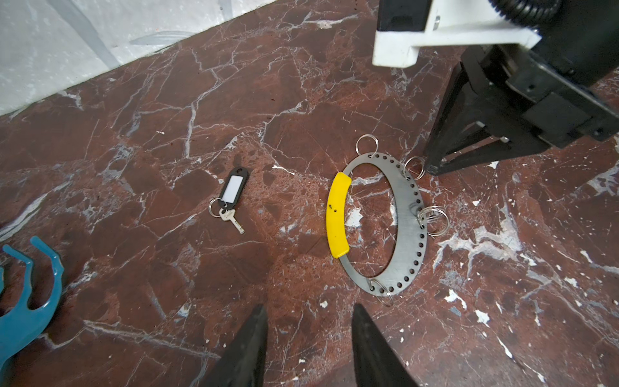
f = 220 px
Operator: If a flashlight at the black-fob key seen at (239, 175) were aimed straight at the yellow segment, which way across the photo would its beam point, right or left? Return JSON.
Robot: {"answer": "right"}
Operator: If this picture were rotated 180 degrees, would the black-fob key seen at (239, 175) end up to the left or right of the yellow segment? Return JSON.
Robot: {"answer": "right"}
